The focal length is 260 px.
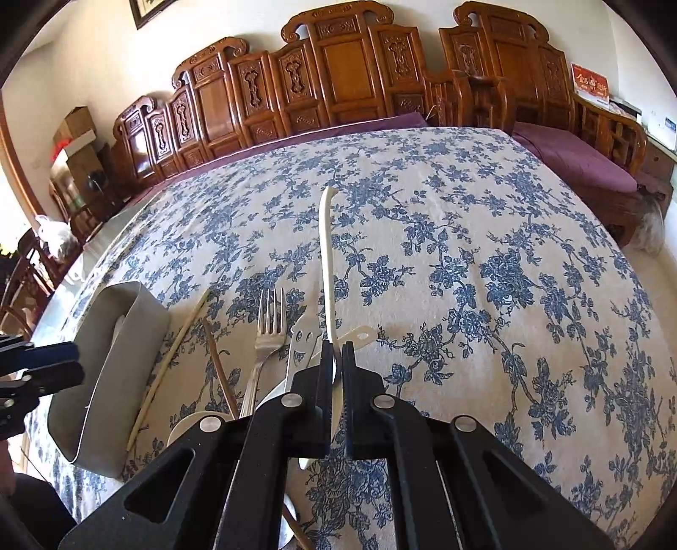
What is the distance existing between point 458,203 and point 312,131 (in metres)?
1.038

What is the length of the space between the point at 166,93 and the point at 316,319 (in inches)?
68.75

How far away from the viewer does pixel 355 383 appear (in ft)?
0.299

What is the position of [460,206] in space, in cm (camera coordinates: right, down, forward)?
(14.3, -9.1, 26.8)

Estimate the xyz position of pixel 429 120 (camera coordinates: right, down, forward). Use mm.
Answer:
(366, -653, 833)

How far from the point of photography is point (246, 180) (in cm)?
46.7

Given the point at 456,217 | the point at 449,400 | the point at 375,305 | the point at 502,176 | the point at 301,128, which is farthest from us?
the point at 301,128

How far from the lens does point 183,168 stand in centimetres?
126.8

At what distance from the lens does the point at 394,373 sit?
16.4 centimetres

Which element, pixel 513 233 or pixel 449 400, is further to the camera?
pixel 513 233

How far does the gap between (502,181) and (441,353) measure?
0.279 metres

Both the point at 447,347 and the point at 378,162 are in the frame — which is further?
the point at 378,162

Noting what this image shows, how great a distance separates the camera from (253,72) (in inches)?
36.01

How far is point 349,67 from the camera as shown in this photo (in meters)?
0.863

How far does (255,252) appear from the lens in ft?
0.948

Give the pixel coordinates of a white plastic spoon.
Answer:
[326,262]

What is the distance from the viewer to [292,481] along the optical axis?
0.416 feet

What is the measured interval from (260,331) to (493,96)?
2.745 feet
